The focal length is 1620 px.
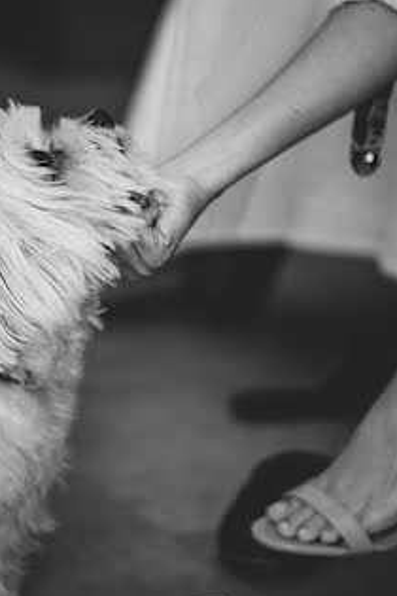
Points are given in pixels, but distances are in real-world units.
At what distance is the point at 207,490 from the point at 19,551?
1.23 feet

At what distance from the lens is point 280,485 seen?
173 centimetres

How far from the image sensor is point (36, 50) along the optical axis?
5.07 meters

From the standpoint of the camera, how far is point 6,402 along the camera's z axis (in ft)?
4.72

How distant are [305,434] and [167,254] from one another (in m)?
0.65

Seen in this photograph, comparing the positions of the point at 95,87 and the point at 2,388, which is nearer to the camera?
the point at 2,388

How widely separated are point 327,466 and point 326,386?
439 mm

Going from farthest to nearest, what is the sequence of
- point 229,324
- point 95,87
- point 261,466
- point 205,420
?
point 95,87
point 229,324
point 205,420
point 261,466

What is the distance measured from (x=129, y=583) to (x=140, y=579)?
0.02m

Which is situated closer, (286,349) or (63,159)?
(63,159)

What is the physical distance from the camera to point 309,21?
1799 mm

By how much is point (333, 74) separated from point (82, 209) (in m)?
0.38

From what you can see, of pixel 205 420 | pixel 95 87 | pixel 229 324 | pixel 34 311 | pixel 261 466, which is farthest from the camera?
pixel 95 87

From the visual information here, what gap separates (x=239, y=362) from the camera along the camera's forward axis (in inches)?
93.3

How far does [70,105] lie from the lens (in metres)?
4.44

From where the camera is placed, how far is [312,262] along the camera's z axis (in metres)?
2.96

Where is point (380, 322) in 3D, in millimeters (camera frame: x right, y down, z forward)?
(253, 34, 2269)

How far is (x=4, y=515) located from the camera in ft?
4.90

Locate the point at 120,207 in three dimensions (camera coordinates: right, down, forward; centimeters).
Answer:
(-7, -8, 141)

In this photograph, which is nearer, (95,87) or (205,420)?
(205,420)

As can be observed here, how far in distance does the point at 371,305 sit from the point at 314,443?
707 mm

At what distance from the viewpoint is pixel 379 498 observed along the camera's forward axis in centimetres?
160

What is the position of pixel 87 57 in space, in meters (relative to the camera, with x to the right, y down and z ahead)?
(-0.34, -0.74, 4.94)
